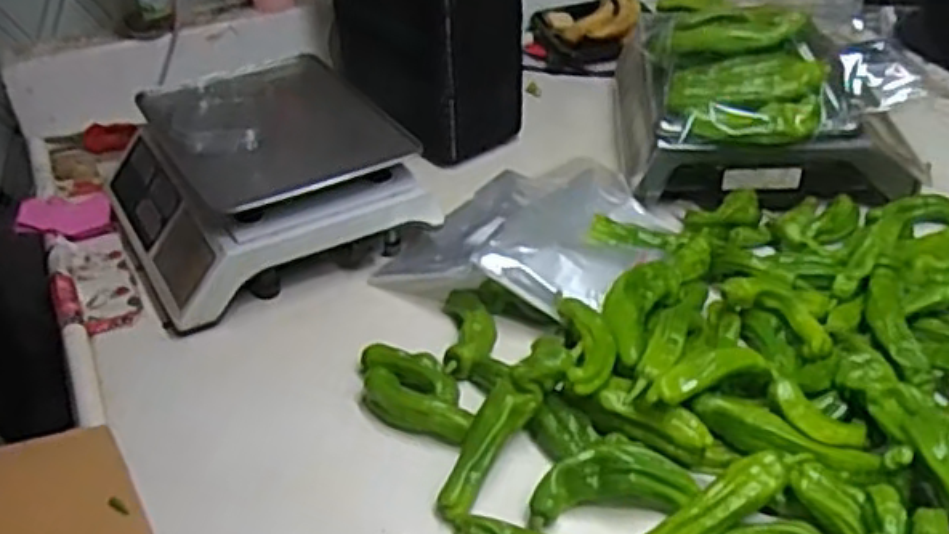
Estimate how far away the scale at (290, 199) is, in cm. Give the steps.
Opposite edges: (135, 261), (411, 138)
Physical size ≈ 35.0 cm
Size in pixels = √((411 - 135)² + (261 - 138)²) = 302 px
Focal length ≈ 940 px
Depth = focal length × physical size / size in pixels = 940 × 35.0 / 302 = 108.9 cm
